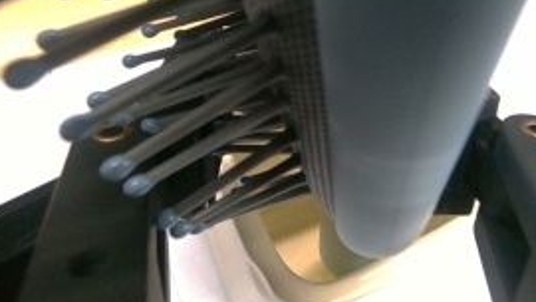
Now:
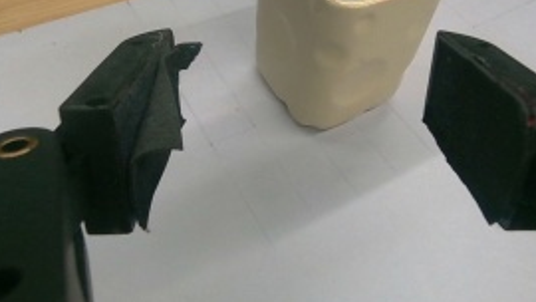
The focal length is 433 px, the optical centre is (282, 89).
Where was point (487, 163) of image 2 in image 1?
on the gripper
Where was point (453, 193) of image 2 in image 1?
out of view
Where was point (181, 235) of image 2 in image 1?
out of view
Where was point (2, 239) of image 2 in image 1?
on the gripper
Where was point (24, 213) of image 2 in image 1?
on the gripper
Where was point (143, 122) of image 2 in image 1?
on the gripper
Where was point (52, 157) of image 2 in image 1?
on the gripper
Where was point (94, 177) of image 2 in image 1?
on the gripper
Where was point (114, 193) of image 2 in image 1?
on the gripper
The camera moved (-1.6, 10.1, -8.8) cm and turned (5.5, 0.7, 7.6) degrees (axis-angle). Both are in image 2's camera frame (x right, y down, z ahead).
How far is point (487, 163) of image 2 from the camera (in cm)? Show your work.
Match in image 1: it moves with the camera, so can't triangulate
Estimated depth ≈ 8.9 cm
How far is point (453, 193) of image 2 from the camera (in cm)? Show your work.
Match in image 1: out of view, so can't triangulate
Estimated depth ≈ 26.2 cm
